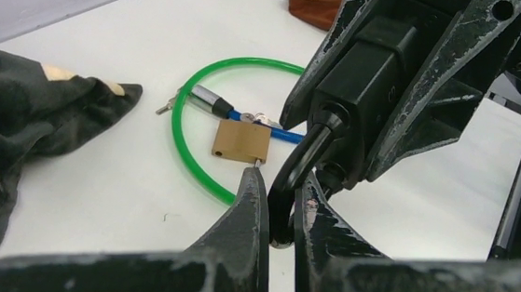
How wide must the gripper open to fit around the brass padlock? Answer: 6.6 cm
